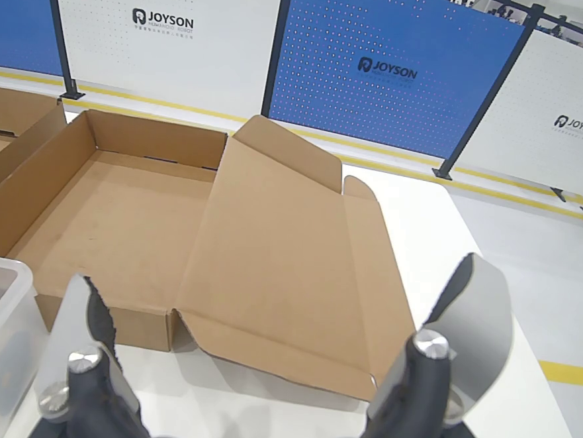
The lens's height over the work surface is 11.4 inches.
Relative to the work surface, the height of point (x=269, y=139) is 2.7 inches.
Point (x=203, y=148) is 1.4 inches above the work surface.
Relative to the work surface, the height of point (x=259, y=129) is 3.1 inches.
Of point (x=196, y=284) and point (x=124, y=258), point (x=124, y=258) is lower.
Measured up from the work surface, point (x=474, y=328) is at 9.0 inches.
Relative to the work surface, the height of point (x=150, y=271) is 0.0 inches.
